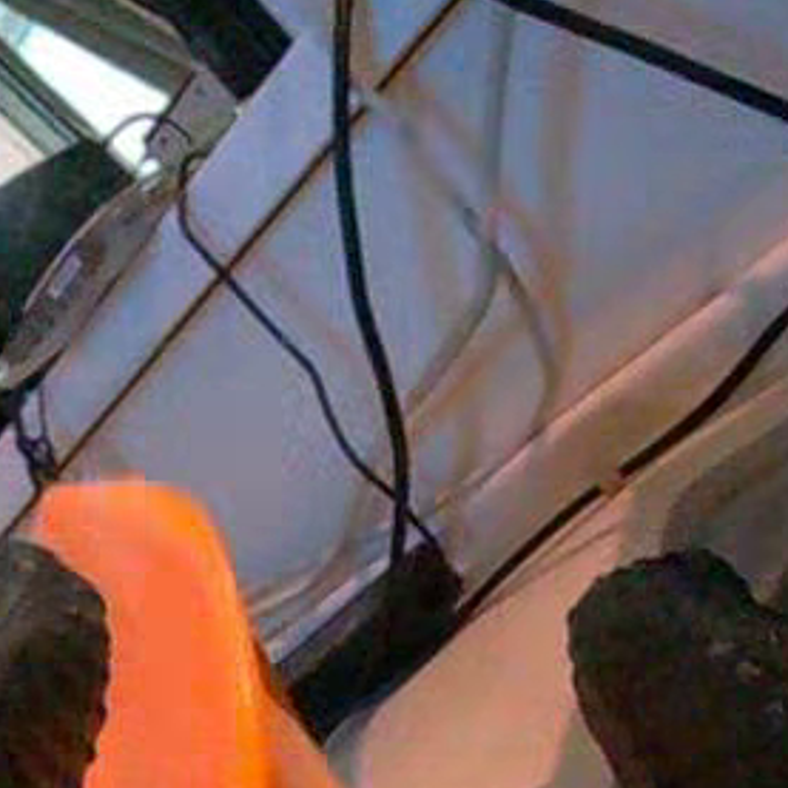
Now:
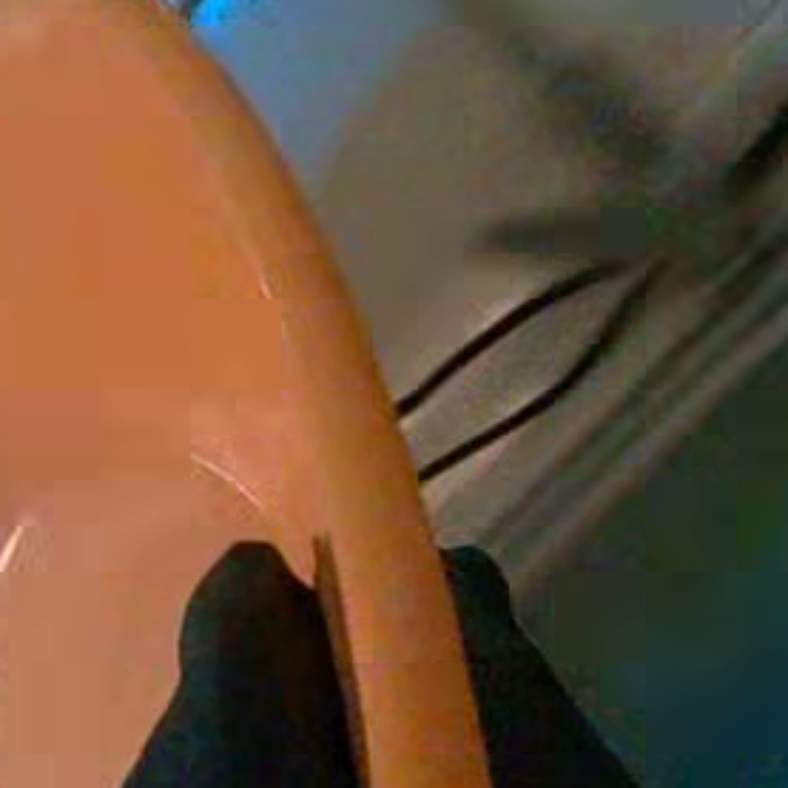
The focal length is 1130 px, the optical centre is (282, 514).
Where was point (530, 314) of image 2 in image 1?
out of view
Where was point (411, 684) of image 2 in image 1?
moved
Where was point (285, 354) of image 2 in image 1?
moved
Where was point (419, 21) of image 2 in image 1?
out of view
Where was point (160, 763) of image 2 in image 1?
on the gripper
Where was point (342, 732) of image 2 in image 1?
on the gripper
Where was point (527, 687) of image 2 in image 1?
on the gripper
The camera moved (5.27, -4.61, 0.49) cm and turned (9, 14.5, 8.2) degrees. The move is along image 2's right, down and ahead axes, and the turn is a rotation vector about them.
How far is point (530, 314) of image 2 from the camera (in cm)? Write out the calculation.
Same point in image 1: out of view, so can't triangulate
Estimated depth ≈ 41.8 cm
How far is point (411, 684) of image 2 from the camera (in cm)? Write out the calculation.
Same point in image 1: it moved, so can't triangulate
Estimated depth ≈ 6.2 cm
